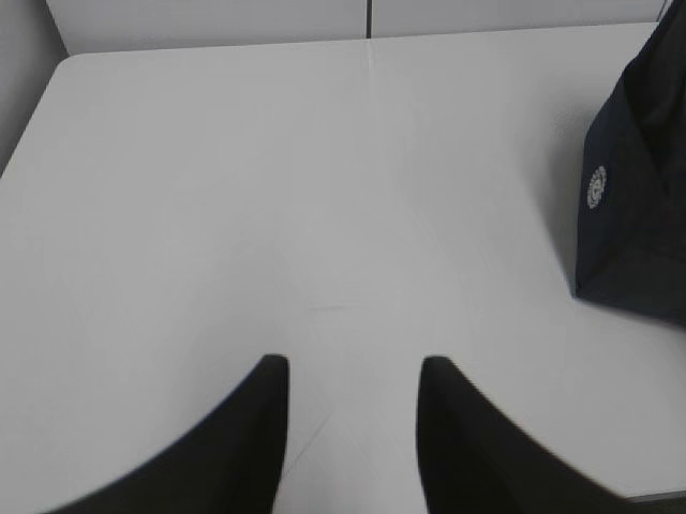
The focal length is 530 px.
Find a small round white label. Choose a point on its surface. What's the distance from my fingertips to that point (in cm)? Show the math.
Where the fingertips would meet: pixel (354, 395), depth ≈ 12.0 cm
Small round white label: pixel (597, 187), depth ≈ 41.8 cm
Forward = object depth - fingertip depth = 41.8 - 12.0 = 29.8 cm
Right of the fingertips ≈ 19.8 cm
Down from the fingertips ≈ -7.6 cm
Straight-line distance = √(forward² + right² + down²) = √(29.8² + 19.8² + (-7.6)²) = 36.6 cm
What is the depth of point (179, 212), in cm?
48.3
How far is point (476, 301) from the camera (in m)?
0.417
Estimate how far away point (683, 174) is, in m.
0.318
